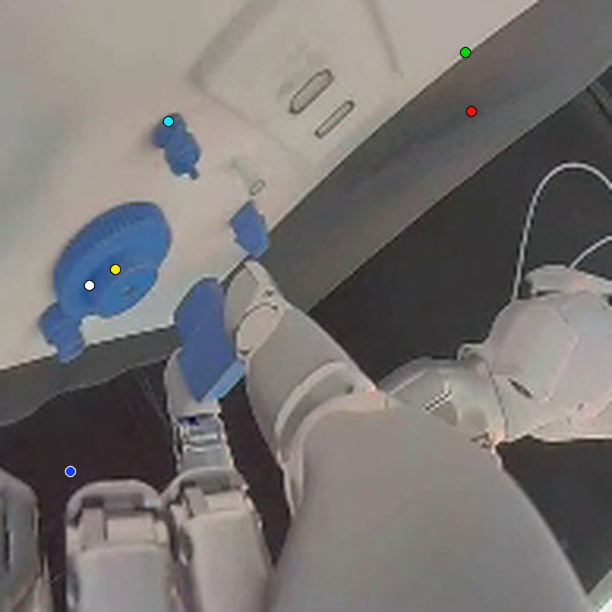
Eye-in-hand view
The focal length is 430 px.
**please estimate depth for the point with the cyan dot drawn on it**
16.2cm

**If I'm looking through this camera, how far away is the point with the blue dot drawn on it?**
75.3cm

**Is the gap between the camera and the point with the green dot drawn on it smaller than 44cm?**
yes

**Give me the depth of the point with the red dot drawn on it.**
38.7cm

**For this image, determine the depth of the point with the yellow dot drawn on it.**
18.9cm

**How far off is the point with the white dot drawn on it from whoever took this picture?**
18.6cm

